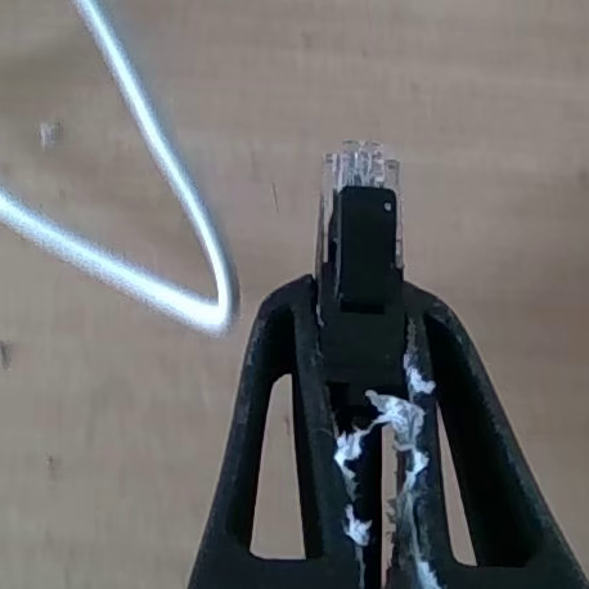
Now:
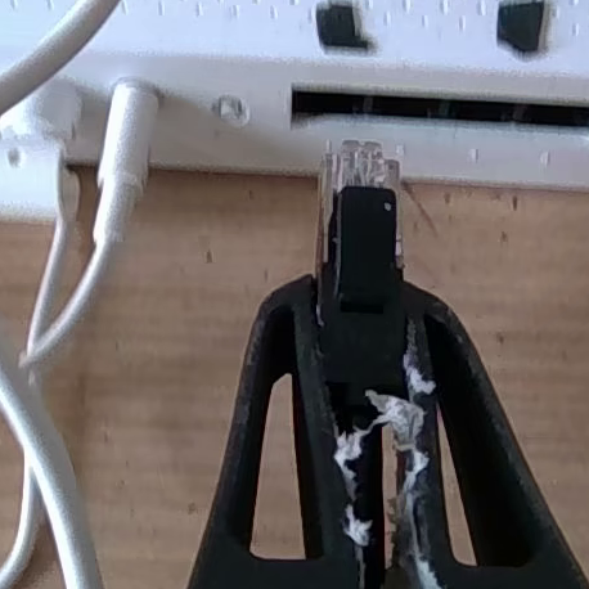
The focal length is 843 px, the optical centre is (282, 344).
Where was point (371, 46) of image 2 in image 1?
out of view
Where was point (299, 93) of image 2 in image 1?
out of view
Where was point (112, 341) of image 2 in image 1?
out of view
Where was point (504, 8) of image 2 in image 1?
out of view
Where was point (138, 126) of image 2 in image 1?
out of view
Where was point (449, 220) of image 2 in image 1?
out of view
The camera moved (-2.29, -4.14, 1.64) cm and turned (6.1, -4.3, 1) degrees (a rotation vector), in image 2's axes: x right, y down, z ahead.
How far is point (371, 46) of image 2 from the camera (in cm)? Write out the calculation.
In image 1: out of view, so can't triangulate
Depth by eye ≈ 13.4 cm
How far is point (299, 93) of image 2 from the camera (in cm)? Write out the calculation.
In image 1: out of view, so can't triangulate
Depth by eye ≈ 14.6 cm
